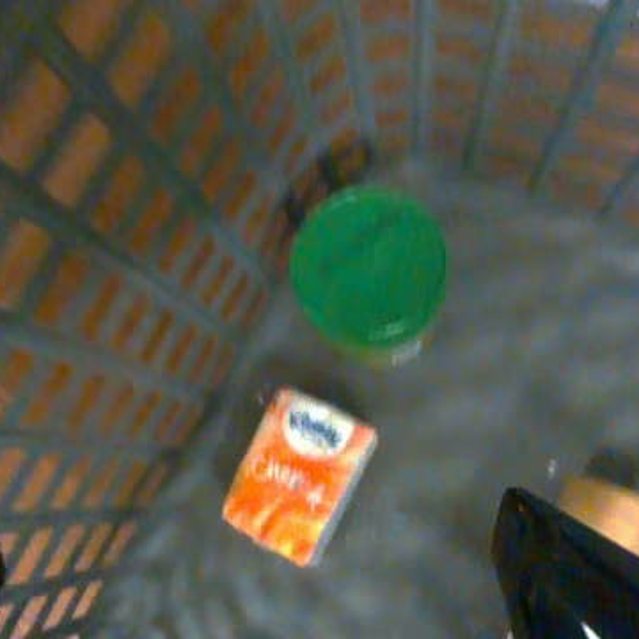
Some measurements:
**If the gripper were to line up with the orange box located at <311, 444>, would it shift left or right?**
Right

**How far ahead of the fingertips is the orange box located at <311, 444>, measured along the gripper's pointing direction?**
16.0 cm

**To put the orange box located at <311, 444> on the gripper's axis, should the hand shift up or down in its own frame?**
Down

